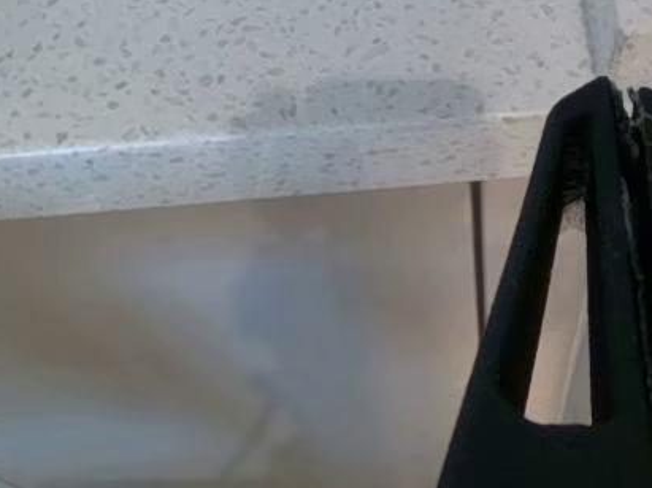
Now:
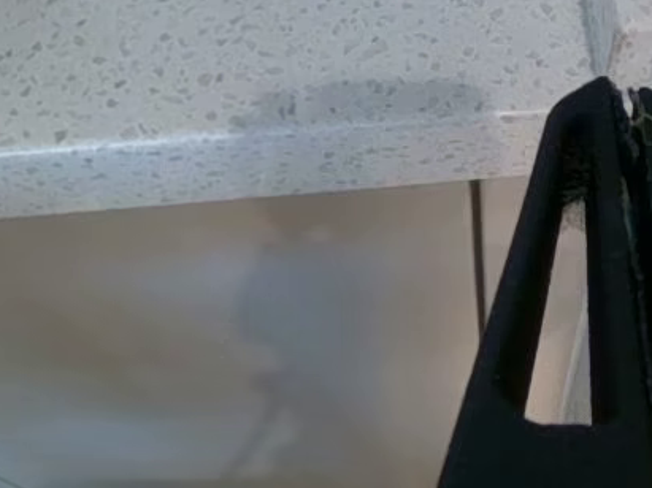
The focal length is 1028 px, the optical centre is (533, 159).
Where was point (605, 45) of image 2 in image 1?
[606, 46]
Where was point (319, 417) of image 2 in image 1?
[318, 417]
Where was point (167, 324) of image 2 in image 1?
[166, 324]
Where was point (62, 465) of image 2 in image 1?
[60, 465]
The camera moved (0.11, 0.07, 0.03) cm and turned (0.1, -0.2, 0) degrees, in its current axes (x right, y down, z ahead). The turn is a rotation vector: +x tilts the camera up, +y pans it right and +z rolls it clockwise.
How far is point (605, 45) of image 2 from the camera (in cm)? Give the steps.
Match in image 1: (606, 46)
Lens distortion: small
Corrected for the turn = (606, 46) rotated by (-0.1, 0.2, 0) degrees = (610, 48)
Disparity in x = 610 − 605 = 5 px, too small to triangulate
Depth by eye ≈ 28.8 cm
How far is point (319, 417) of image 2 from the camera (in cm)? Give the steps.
Match in image 1: (318, 417)
Lens distortion: small
Corrected for the turn = (318, 417) rotated by (-0.1, 0.2, 0) degrees = (322, 419)
Disparity in x = 322 − 319 = 3 px, too small to triangulate
Depth by eye ≈ 68.2 cm
